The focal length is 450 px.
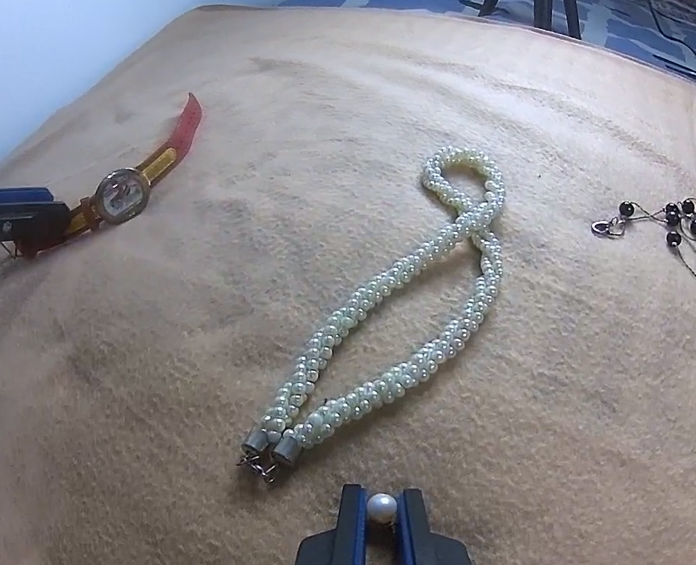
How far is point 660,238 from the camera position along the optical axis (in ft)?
0.57

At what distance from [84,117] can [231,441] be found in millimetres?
367

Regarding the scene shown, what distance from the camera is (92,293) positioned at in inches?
7.44

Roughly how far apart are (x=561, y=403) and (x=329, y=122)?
20.3 cm

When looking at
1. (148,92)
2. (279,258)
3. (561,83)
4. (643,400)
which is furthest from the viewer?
(148,92)

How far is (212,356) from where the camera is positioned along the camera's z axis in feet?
0.51

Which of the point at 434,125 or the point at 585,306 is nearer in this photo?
the point at 585,306

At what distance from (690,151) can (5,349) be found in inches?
16.43

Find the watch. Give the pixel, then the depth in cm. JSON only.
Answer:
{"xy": [129, 188], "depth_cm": 22.5}

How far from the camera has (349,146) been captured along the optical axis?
0.24 metres

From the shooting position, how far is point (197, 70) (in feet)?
1.19

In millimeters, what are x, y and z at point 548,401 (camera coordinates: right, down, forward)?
(64, 36, 128)

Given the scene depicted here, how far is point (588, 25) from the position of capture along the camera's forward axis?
1.523 feet

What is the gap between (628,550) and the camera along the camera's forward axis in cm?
9.3

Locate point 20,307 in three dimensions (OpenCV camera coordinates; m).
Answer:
(-0.175, 0.003, 0.194)

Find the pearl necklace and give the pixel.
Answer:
[391,320]

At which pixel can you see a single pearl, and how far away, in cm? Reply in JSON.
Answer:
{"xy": [382, 505], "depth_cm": 10.9}

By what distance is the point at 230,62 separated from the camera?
362 mm

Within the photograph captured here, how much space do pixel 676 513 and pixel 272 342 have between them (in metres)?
0.15

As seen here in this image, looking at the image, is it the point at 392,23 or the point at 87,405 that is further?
the point at 392,23
